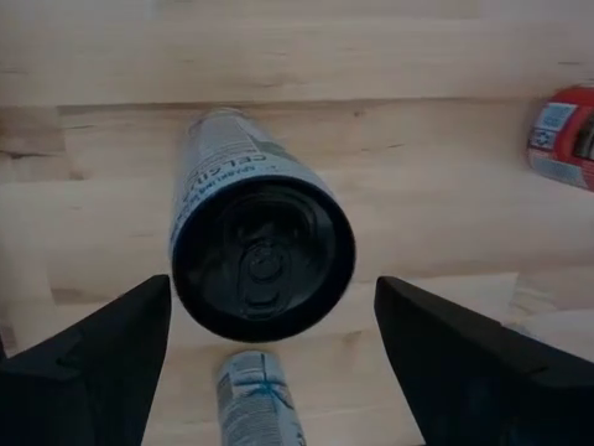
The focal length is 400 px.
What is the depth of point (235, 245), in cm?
11.6
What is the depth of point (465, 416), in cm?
7.3
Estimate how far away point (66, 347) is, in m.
0.062
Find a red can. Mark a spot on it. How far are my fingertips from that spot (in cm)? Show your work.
Where the fingertips would meet: at (282, 297), depth ~ 11.0 cm
Red can: at (584, 129), depth ~ 23.8 cm
Ahead = object depth - fingertip depth = 23.8 - 11.0 = 12.8 cm
Right of the fingertips ~ 19.3 cm
Down from the fingertips ~ -7.8 cm
Distance = sqrt(ahead**2 + right**2 + down**2) = sqrt(12.8**2 + 19.3**2 + (-7.8)**2) = 24.4 cm
